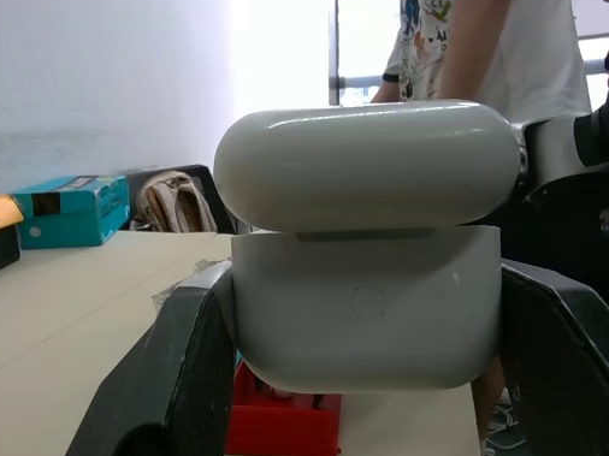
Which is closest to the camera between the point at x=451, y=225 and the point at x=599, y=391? The point at x=599, y=391.
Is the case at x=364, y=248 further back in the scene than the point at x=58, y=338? No.
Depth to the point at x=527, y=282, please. Roughly 0.08 m.
